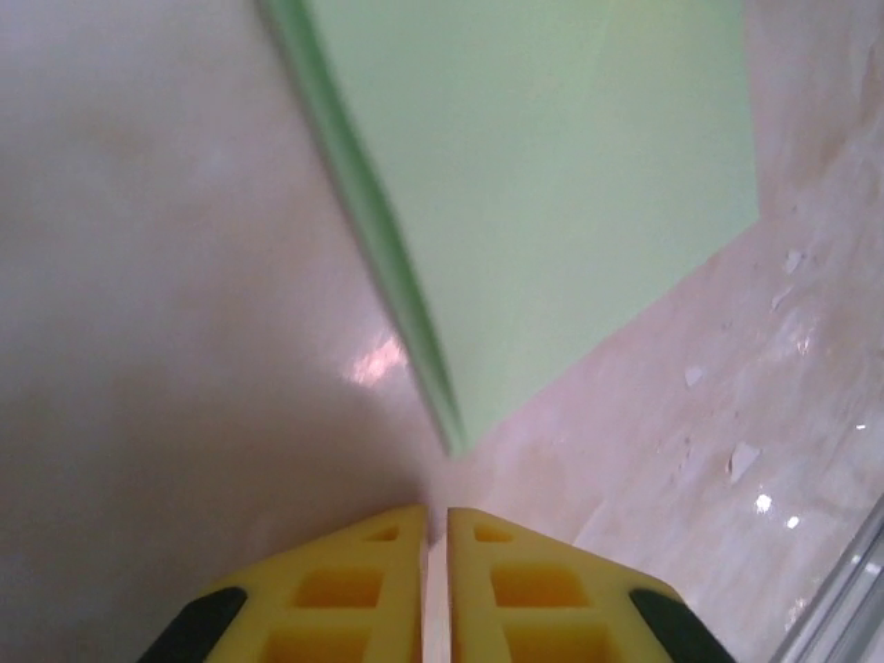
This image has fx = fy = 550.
From where the picture was taken, the green paper located at (542, 159) is about 9.3 cm away.
You point straight at the green paper located at (542, 159) after moving 1.8 cm to the right and 5.8 cm up.
